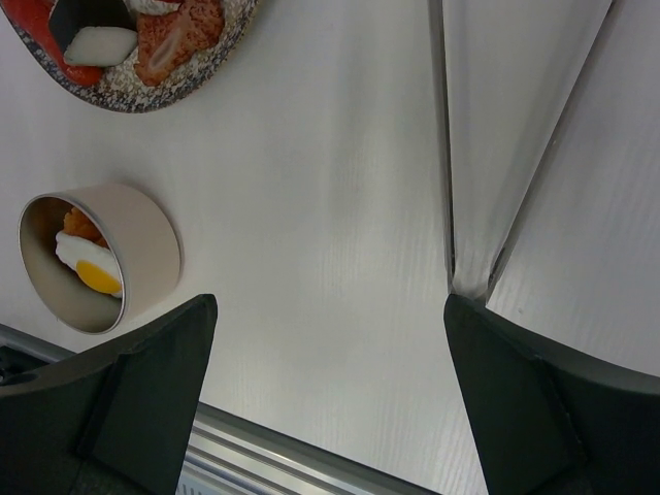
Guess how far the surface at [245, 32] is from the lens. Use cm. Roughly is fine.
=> 26 cm
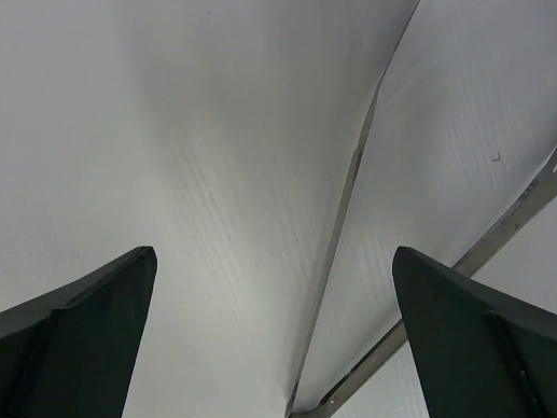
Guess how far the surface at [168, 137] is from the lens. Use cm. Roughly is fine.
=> 24 cm
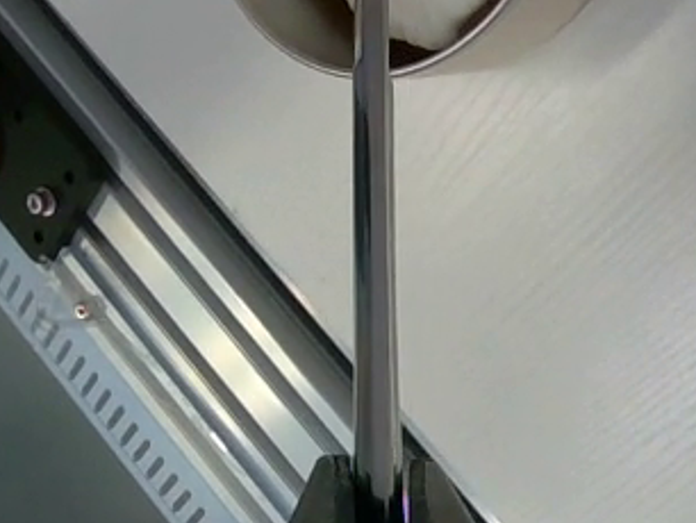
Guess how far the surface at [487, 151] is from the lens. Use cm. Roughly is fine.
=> 31 cm
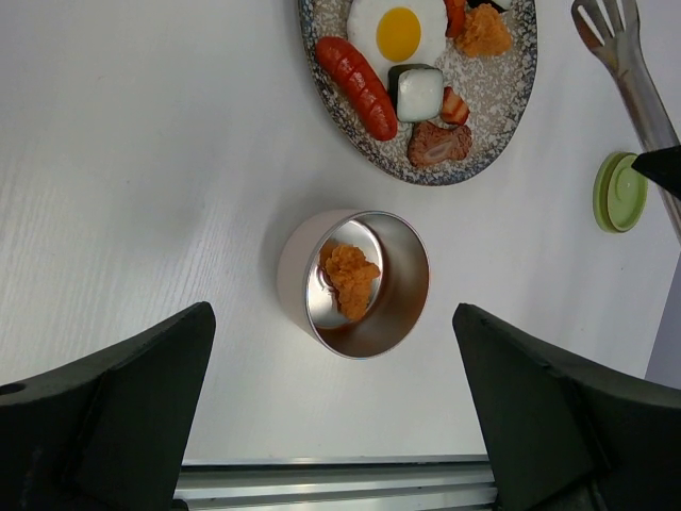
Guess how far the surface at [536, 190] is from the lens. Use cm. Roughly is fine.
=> 49 cm
